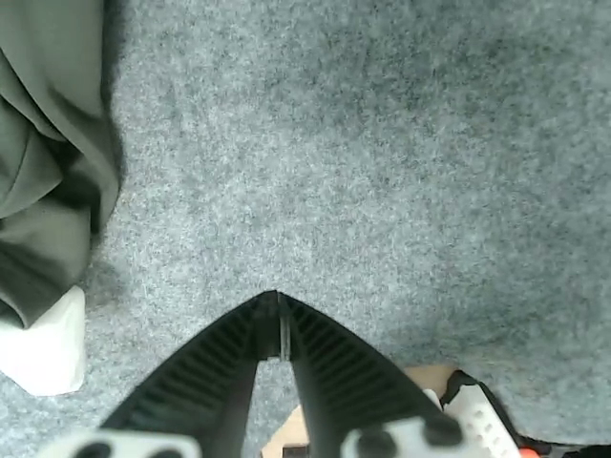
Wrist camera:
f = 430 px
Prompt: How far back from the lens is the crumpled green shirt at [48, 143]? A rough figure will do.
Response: It's about 0.17 metres away.

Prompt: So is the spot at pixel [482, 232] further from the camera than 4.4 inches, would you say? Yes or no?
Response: Yes

